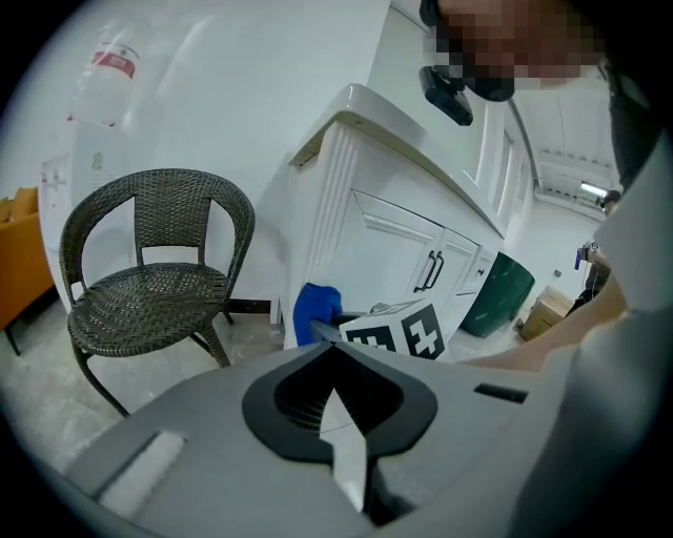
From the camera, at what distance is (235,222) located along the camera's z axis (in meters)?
0.403

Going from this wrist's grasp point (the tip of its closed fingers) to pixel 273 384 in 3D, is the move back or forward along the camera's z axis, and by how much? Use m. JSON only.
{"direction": "back", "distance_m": 0.053}

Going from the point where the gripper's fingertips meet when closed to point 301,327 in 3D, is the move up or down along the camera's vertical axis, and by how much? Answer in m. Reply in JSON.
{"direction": "down", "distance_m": 0.056}

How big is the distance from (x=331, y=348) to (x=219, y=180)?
61.6cm

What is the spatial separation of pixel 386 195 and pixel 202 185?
0.586 metres

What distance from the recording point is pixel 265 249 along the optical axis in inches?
27.35

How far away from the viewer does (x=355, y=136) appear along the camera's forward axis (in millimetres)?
196

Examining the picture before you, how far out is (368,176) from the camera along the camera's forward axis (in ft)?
0.760

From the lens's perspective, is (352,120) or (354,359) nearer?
(354,359)

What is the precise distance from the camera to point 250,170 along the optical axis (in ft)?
1.787

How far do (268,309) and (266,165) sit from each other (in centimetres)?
71.5

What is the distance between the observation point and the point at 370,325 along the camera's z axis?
0.137m

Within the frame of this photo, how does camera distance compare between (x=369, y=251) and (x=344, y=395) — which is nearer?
(x=344, y=395)

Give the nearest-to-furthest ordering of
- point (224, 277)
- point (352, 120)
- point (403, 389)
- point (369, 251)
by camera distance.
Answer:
point (403, 389) → point (352, 120) → point (369, 251) → point (224, 277)

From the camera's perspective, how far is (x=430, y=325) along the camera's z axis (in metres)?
0.135

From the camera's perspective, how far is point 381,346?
12.8 centimetres

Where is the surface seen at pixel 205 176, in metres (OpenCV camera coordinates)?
(-0.450, -0.314, 0.414)

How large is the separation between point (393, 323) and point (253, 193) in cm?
69.8

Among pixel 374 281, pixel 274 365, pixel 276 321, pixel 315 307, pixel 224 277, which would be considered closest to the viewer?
pixel 274 365

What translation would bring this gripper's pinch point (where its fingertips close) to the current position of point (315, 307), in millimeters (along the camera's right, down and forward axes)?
(-41, 16, 150)

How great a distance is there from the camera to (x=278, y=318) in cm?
80.1

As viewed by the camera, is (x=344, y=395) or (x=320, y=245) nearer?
(x=344, y=395)

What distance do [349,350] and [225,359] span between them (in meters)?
0.326

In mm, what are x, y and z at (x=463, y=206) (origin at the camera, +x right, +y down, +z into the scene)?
(352, -165, 353)

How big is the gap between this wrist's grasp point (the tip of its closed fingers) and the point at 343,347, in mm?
15

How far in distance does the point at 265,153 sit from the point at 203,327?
650mm

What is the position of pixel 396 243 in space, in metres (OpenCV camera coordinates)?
(0.129, -0.048, 0.318)
